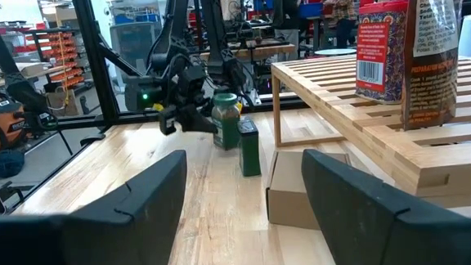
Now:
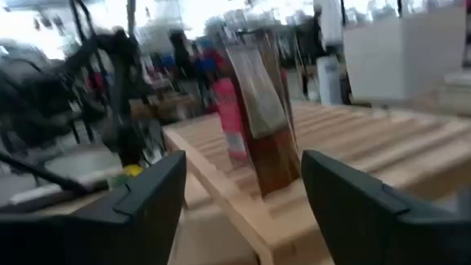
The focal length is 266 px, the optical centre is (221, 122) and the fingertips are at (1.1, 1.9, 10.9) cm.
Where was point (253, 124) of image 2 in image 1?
[418, 43]
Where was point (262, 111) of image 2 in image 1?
[435, 31]
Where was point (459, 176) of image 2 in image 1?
out of view
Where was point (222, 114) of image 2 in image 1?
[361, 43]
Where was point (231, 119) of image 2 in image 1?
[373, 49]
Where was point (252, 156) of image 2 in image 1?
[404, 80]
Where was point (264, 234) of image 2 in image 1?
[412, 159]
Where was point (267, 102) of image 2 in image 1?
[444, 22]
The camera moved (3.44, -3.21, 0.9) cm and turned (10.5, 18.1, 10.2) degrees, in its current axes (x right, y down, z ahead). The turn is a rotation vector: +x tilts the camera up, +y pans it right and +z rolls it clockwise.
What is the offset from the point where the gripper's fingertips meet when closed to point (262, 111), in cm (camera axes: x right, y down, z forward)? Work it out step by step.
Same point in image 1: (435, 31)
Lens distortion: small
With the camera's turn undone = (435, 31) rotated by (-10.5, -18.1, -10.2) degrees = (305, 70)
Parallax in x = 305 - 262 = 43 px
Pixels from centre = 305 - 221 = 84 px
Depth = (focal length · move right - pixels from centre · move ahead) / parallax = (266 · 3.44 - 84 · 0.9) / 43 = (915.04 - 75.6) / 43 = 839.44 / 43 = 19.5 cm
Right of the camera = (x - centre x) · depth / focal length = (262 - 221) · 19.5 / 266 = 3.0 cm
Down from the camera = (y - centre y) · depth / focal length = (111 - 122) · 19.5 / 266 = -0.8 cm
Offset = (right, down, depth) - fingertips = (3.0, -0.8, 19.5) - (1.1, 1.9, 10.9) = (1.9, -2.7, 8.6) cm
Would closing now pinch that exact spot? no
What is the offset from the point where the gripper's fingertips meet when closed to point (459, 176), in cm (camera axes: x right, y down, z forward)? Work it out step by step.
Same point in image 1: out of view, so can't triangulate
Depth ≈ 18.5 cm
Right of the camera ≈ 16.7 cm
Down from the camera ≈ 3.8 cm
Offset = (right, down, depth) - fingertips = (16.7, 3.8, 18.5) - (1.1, 1.9, 10.9) = (15.6, 1.9, 7.6) cm
Would closing now pinch that exact spot? no
